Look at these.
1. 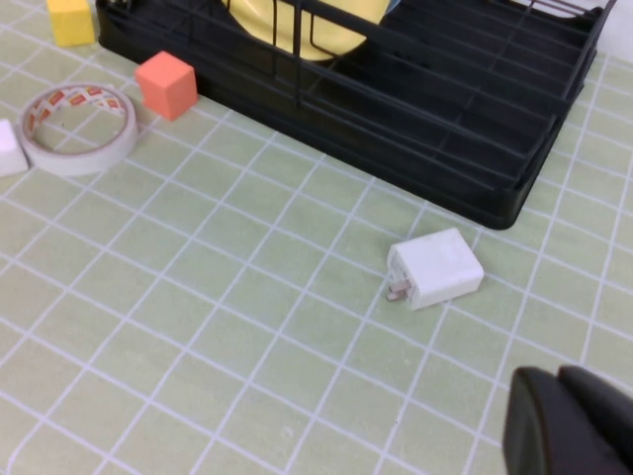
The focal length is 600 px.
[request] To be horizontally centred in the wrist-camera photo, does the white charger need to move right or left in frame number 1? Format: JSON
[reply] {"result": "left"}
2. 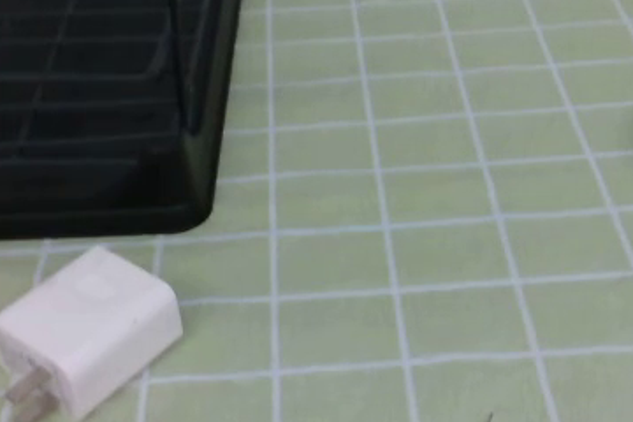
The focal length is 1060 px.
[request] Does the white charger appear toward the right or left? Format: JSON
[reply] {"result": "left"}
